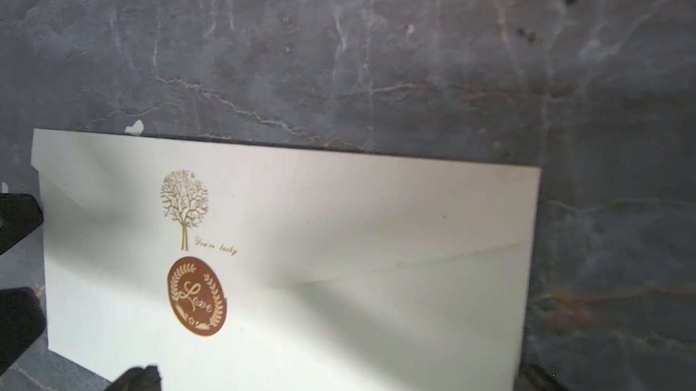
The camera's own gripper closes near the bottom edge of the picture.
horizontal and vertical end effector correction for the gold tree - left by 5.9 centimetres; up by 1.4 centimetres
the brown seal horizontal side vs hand - left
the brown seal camera distance - 14.7 centimetres
